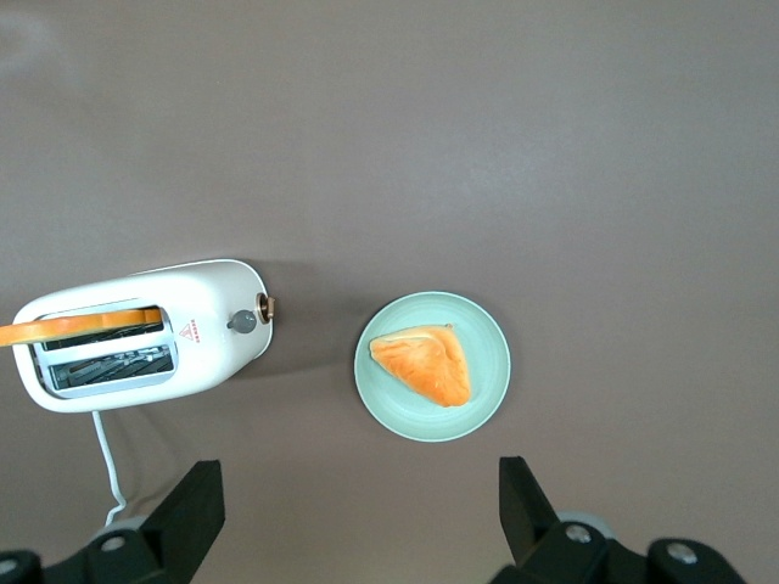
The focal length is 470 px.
less depth (the pale green plate at (409, 414) vs the toaster at (214, 327)) ... the toaster
the pale green plate at (409, 414) breadth ... 0.20 metres
